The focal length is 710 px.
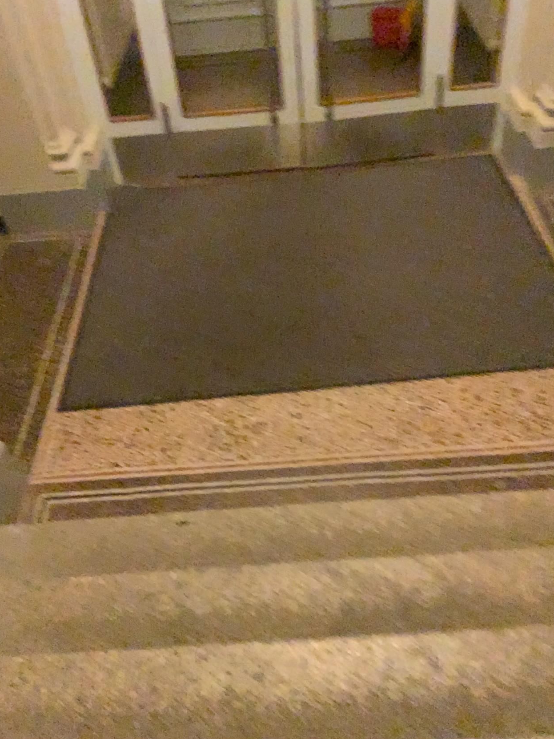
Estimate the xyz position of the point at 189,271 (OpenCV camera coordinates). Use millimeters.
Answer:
(-493, -550, 3980)

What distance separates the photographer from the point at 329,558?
7.76 feet

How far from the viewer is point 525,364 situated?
3.18m

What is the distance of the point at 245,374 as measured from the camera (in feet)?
10.9

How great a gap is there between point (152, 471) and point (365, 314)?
1.33 metres

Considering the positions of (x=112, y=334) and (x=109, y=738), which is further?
(x=112, y=334)

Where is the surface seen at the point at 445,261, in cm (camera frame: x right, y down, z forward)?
(91, -58, 382)

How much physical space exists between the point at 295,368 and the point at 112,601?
1.45m

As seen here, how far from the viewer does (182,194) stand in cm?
461

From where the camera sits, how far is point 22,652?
2031 millimetres

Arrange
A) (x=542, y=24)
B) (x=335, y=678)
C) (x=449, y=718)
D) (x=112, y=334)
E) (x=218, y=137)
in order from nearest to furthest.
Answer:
1. (x=449, y=718)
2. (x=335, y=678)
3. (x=112, y=334)
4. (x=542, y=24)
5. (x=218, y=137)

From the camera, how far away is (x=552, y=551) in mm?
2282

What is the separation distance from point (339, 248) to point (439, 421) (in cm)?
139

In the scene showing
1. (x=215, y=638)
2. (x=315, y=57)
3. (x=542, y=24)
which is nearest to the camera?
(x=215, y=638)

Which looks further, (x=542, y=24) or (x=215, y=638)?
(x=542, y=24)

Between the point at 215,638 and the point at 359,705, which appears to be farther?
the point at 215,638

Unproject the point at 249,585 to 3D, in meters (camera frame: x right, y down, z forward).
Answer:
(-0.09, 0.69, 2.26)

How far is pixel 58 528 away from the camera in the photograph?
2662mm

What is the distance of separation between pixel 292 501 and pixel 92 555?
2.50 ft

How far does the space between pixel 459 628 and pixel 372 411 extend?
48.2 inches

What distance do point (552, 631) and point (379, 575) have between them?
52 cm

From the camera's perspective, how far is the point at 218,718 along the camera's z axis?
175 centimetres

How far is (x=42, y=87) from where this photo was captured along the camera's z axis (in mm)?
3813
